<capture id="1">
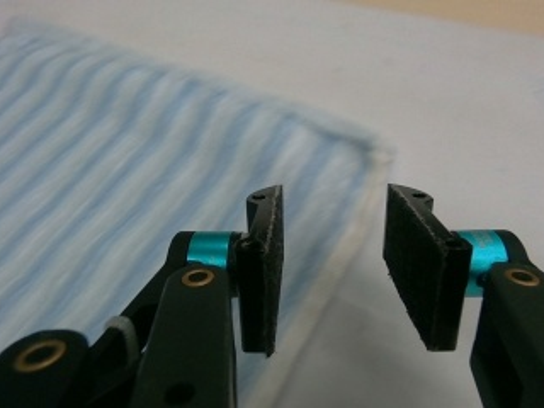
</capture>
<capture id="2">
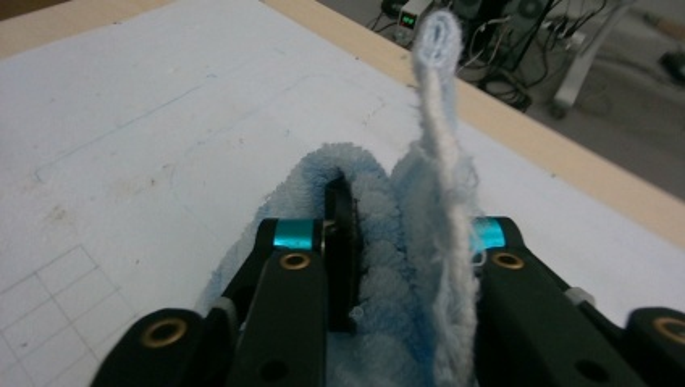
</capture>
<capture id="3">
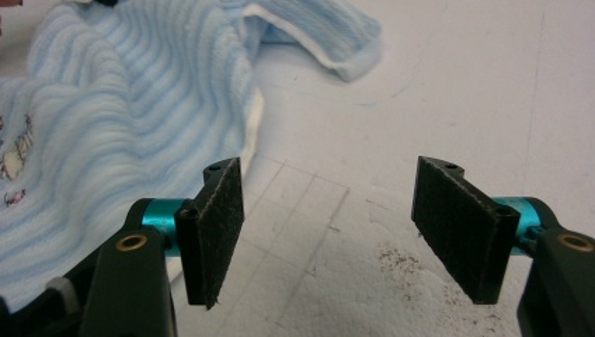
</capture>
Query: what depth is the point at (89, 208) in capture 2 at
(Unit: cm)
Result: Measured from the camera, the point at (89, 208) in capture 2 is 21.6 cm away.
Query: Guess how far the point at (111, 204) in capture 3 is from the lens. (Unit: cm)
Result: The point at (111, 204) in capture 3 appears at a camera distance of 14.4 cm.
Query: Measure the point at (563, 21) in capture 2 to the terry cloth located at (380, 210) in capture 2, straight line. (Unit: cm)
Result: The actual distance between the point at (563, 21) in capture 2 and the terry cloth located at (380, 210) in capture 2 is close to 209.1 cm.
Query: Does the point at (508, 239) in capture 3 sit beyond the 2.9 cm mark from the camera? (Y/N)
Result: Y.
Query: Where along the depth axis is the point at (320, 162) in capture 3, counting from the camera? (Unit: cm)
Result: Relative to the camera, the point at (320, 162) in capture 3 sits at a depth of 17.0 cm.
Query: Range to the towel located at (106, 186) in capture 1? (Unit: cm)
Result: The camera is separated from the towel located at (106, 186) in capture 1 by 16.3 cm.
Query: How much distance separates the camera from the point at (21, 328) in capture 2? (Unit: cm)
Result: The distance between the camera and the point at (21, 328) in capture 2 comes out to 17.5 cm.
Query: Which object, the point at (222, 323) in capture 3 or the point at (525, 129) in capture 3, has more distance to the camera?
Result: For the point at (222, 323) in capture 3 versus the point at (525, 129) in capture 3, the deeper object is the point at (525, 129) in capture 3.
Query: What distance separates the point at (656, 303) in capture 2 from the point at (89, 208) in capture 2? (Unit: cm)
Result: The distance from the point at (656, 303) in capture 2 to the point at (89, 208) in capture 2 is 35.4 cm.
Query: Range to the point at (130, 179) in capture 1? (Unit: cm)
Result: The camera sees the point at (130, 179) in capture 1 at a depth of 16.3 cm.
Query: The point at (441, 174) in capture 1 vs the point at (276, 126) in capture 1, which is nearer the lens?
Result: Out of the point at (441, 174) in capture 1 and the point at (276, 126) in capture 1, closest to the camera is the point at (441, 174) in capture 1.
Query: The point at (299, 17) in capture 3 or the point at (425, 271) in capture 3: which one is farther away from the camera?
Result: Of the point at (299, 17) in capture 3 and the point at (425, 271) in capture 3, the more distant from the viewpoint is the point at (299, 17) in capture 3.
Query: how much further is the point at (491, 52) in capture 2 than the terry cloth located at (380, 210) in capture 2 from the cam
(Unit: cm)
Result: With the terry cloth located at (380, 210) in capture 2 set to zero depth, the point at (491, 52) in capture 2 sits at 134.8 cm.
